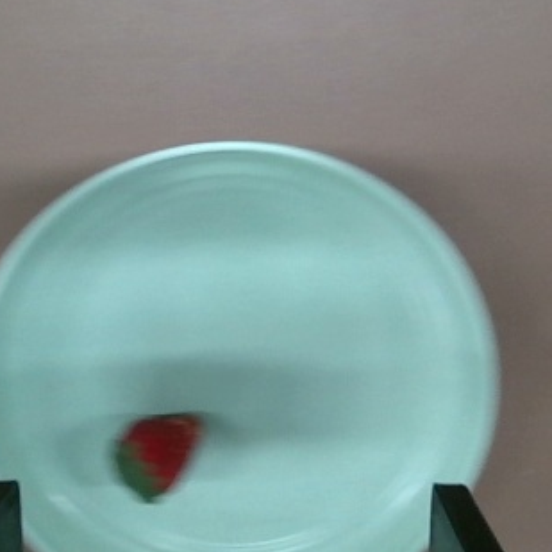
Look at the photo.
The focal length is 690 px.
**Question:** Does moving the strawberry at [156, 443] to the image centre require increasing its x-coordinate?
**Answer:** Yes.

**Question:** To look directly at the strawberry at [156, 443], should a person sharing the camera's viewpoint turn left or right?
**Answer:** Left.

